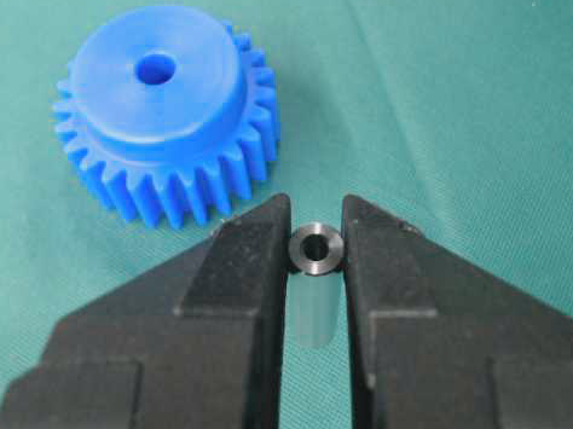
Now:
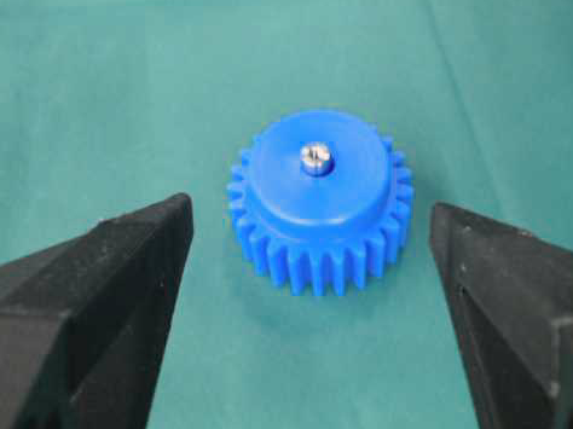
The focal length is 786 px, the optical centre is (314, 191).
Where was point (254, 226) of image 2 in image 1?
[86, 150]
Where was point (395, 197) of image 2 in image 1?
[254, 102]
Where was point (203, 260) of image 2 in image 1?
[40, 199]
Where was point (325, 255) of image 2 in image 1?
[173, 178]
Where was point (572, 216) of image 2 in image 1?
[474, 114]
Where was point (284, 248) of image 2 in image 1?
[123, 173]
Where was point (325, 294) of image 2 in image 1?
[185, 224]
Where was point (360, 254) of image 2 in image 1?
[215, 173]
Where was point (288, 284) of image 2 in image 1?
[141, 219]
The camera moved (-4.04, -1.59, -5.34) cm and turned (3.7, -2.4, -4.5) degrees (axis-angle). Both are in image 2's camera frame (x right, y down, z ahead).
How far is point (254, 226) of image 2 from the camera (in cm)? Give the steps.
In image 1: (86, 150)
Lens distortion: small
Without the rotation = (86, 150) rotated by (-3.7, 2.4, 4.5) degrees = (124, 185)
Shift in x = 124 - 254 = -130 px
Pixels from centre = 124 - 314 = -190 px
Depth = (focal length * move right - pixels from centre * move ahead) / shift = (786 * (-4.04) - (-190) * (-5.34)) / (-130) = (-3175.44 - 1014.6) / (-130) = -4190.04 / (-130) = 32.2 cm
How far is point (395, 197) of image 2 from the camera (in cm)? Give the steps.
In image 1: (254, 102)
Lens distortion: small
Without the rotation = (254, 102) rotated by (-3.7, 2.4, 4.5) degrees = (292, 150)
Shift in x = 292 - 395 = -103 px
Pixels from centre = 292 - 314 = -22 px
Depth = (focal length * move right - pixels from centre * move ahead) / shift = (786 * (-4.04) - (-22) * (-5.34)) / (-103) = (-3175.44 - 117.48) / (-103) = -3292.92 / (-103) = 32.0 cm
